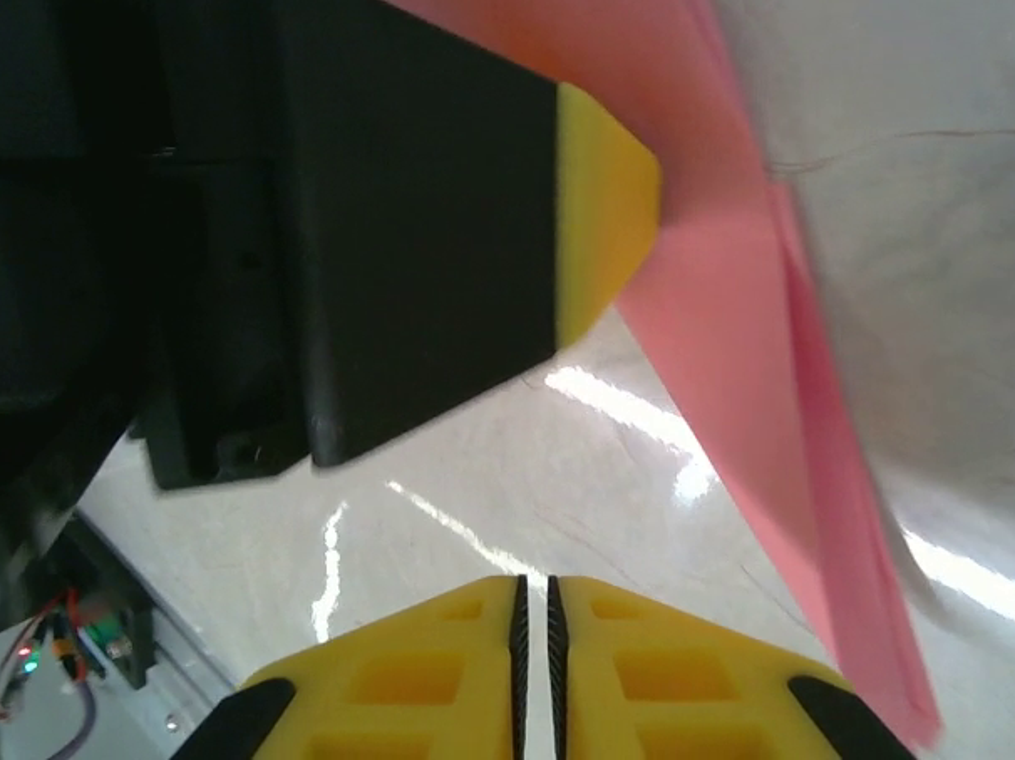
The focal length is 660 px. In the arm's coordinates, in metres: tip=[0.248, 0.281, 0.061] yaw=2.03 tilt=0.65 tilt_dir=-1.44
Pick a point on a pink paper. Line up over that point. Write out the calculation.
Pink paper: pixel (722, 312)
Where the gripper would land: (682, 479)
Gap right in the image ≈ 0.007 m
Gap up in the image ≈ 0.035 m
Image right, in the arm's axes = (cos(yaw), sin(yaw)) = (cos(2.03), sin(2.03)) = (-0.443, 0.896)
Image up, in the arm's axes = (-sin(yaw), cos(yaw)) = (-0.896, -0.443)
Move = gap right × image right + gap up × image up = 0.007 × (-0.443, 0.896) + 0.035 × (-0.896, -0.443) = (-0.034, -0.009) m
New position = tip + move = (0.248, 0.281) + (-0.034, -0.009) = (0.214, 0.272) m
Distance to move = √((-0.034)² + (-0.009)²) = 0.035 m
Lined up already (within 0.02 m)? 0.035 ≥ 0.02, so no
